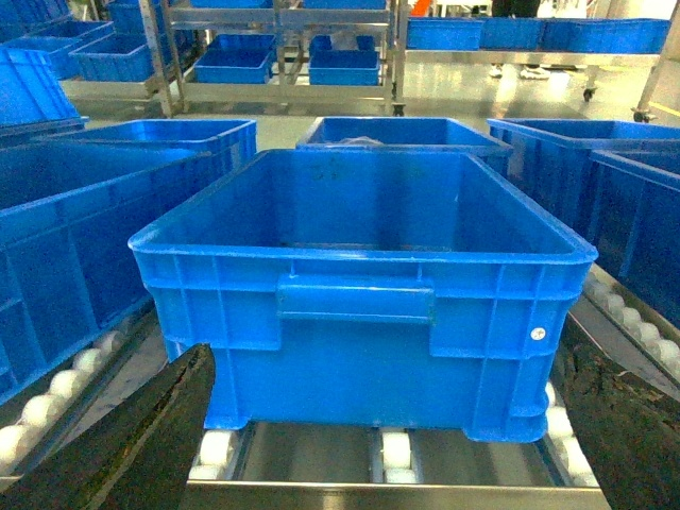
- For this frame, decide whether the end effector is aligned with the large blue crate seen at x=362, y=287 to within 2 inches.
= No.
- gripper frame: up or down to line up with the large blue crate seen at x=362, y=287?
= down
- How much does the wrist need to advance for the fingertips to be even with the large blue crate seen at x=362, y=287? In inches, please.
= 5.9
